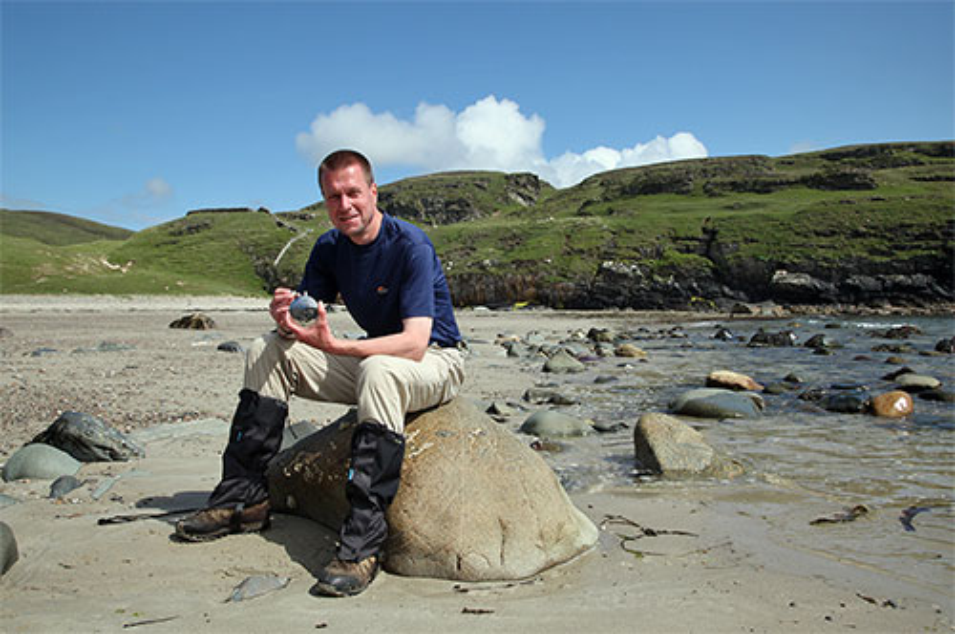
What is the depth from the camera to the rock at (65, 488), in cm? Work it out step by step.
Edge pixels: (48, 497), (78, 478)
True size parallel to the image plane: about 28.1 cm
Size in pixels = sqrt((78 - 48)^2 + (497 - 478)^2) = 36 px
Focal length: about 640 px
Distance = focal length * true size / size in pixels = 640 * 28.1 / 36 = 499.6 cm
